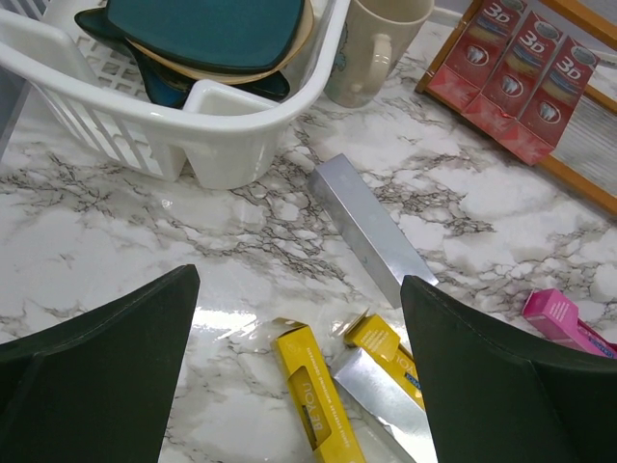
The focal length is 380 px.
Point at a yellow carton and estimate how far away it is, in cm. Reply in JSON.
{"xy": [326, 424], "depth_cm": 32.3}
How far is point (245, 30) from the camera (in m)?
0.383
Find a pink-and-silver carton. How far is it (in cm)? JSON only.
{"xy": [549, 311], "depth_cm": 40.4}
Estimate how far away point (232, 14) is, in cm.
38.6
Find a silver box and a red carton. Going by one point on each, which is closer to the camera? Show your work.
Silver box: at (371, 233), depth ≈ 38.0 cm
Red carton: at (459, 79), depth ≈ 44.9 cm
Compare the depths: 38.0 < 44.9
Answer: silver box
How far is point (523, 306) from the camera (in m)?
0.437
